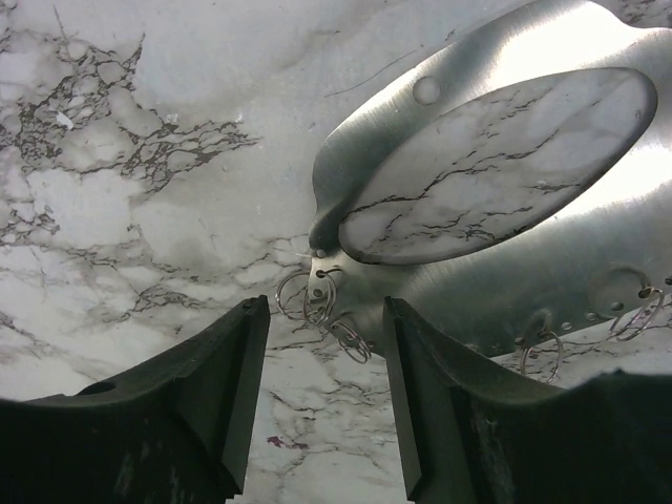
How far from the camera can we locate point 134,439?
0.056 metres

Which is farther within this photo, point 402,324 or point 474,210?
point 474,210

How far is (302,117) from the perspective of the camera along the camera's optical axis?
156 millimetres

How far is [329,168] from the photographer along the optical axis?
16.2 centimetres

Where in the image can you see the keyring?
(526, 368)

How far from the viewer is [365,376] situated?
201mm

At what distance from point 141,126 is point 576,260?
18.4cm

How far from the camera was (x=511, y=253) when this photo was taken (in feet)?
0.521

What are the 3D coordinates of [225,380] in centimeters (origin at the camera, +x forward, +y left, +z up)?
(9.7, 2.7, -3.0)

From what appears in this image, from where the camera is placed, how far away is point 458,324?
177mm

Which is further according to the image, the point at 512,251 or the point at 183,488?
the point at 512,251

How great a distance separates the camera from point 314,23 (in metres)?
0.142

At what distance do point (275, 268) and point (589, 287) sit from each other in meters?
0.129

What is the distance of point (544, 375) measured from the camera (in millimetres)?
178

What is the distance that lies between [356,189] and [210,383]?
0.099 m

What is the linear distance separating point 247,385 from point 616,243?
138mm

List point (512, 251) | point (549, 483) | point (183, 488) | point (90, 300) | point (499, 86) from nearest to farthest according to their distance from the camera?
point (549, 483)
point (183, 488)
point (499, 86)
point (512, 251)
point (90, 300)

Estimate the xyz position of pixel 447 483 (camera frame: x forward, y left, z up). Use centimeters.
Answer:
(6.7, -1.8, -3.8)
